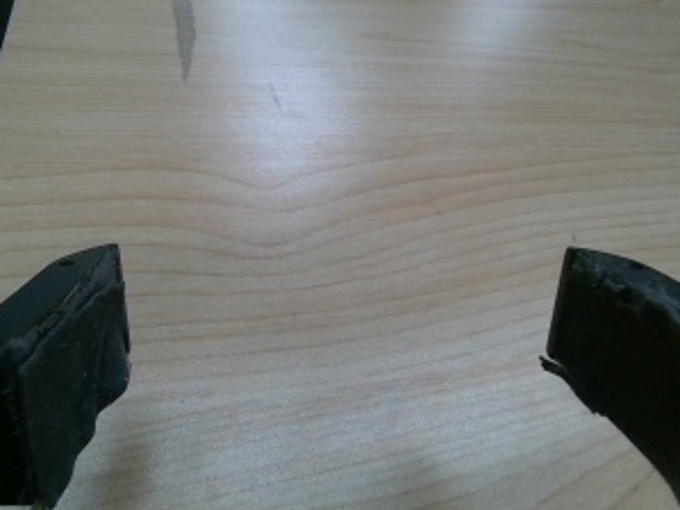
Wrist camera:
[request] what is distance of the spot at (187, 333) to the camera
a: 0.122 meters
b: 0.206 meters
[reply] a
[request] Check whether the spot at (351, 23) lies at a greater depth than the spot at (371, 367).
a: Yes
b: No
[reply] a
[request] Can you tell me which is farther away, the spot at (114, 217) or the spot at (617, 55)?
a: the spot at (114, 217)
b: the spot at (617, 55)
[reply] b
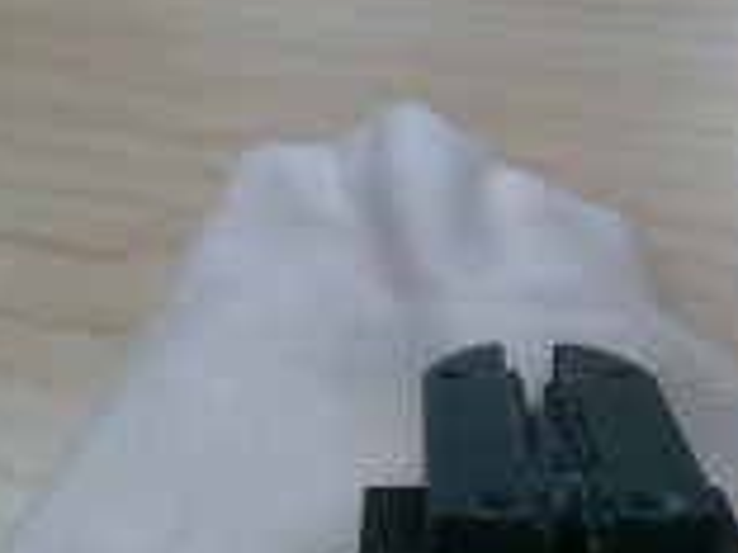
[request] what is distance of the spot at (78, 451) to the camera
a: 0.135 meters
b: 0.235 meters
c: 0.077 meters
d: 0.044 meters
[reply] a
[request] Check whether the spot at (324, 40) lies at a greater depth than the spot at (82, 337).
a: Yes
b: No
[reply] a
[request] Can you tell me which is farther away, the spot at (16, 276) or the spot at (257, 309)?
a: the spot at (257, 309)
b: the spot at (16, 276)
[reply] b
